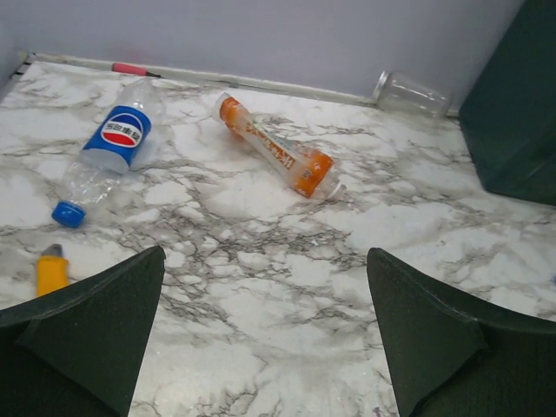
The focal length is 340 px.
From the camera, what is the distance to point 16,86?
1.698 ft

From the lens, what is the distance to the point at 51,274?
343 millimetres

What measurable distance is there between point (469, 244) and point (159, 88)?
1.779 feet

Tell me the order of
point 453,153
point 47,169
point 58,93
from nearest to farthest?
point 47,169, point 58,93, point 453,153

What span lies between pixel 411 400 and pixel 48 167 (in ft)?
1.627

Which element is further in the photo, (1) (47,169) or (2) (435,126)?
(2) (435,126)

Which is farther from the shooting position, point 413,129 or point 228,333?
point 413,129

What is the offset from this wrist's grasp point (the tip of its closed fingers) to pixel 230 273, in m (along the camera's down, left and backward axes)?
(0.051, 0.051, -0.245)

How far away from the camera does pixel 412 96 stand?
596 mm

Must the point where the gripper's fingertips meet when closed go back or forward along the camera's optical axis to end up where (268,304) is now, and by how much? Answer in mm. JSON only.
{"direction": "forward", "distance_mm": 230}

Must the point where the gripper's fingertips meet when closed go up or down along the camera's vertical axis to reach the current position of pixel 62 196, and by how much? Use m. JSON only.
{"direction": "up", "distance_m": 0.039}

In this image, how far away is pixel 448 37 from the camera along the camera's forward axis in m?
0.563

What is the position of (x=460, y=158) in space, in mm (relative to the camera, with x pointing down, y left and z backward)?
(-94, -310, -585)

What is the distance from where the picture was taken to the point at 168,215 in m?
0.426

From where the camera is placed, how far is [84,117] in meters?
0.501

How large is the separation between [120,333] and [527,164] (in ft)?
1.835

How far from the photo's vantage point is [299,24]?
0.554 metres

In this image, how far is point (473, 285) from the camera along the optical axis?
0.437 meters

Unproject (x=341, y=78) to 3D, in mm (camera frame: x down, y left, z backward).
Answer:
(-249, -113, -630)

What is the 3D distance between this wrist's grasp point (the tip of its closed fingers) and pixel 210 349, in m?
0.236

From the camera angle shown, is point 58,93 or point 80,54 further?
point 80,54

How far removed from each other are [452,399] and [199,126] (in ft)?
1.684

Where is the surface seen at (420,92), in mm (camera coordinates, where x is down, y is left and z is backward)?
(-208, -243, -587)

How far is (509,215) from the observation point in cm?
52.2

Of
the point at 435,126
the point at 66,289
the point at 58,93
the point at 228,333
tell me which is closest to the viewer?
the point at 66,289

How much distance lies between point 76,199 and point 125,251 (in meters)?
0.098

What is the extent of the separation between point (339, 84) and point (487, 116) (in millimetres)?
259
